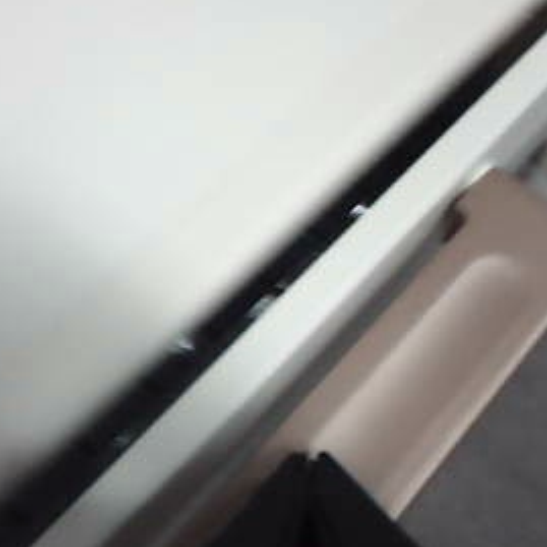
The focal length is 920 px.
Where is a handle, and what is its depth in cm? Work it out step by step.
Position in the image: (395, 405)
Endpoints: (387, 311), (492, 394)
Span in pixels = √((492 - 387)² + (394 - 311)²) = 134 px
True span ≈ 2.0 cm
Distance = focal length × true span / span in pixels = 920 × 2.0 / 134 = 13.7 cm
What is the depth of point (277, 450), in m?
0.133
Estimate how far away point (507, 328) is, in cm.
14.2
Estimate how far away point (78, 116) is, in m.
0.161
